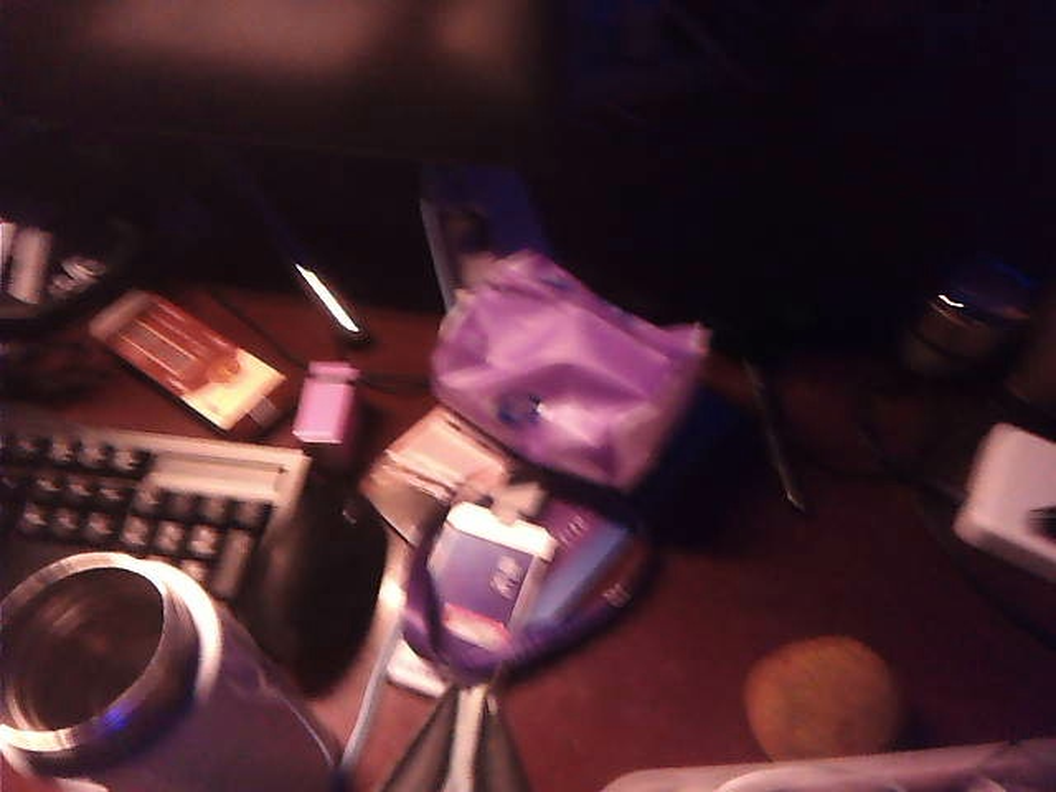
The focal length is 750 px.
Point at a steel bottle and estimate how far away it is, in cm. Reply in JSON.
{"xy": [116, 677], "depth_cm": 22.2}
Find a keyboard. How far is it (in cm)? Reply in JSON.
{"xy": [150, 497], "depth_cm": 42.3}
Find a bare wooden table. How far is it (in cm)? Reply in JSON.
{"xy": [693, 578], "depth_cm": 43.3}
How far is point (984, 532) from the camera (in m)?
0.42
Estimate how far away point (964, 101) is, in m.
0.69
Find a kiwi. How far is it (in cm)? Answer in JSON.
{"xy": [820, 695], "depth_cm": 34.5}
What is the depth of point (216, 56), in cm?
40.4
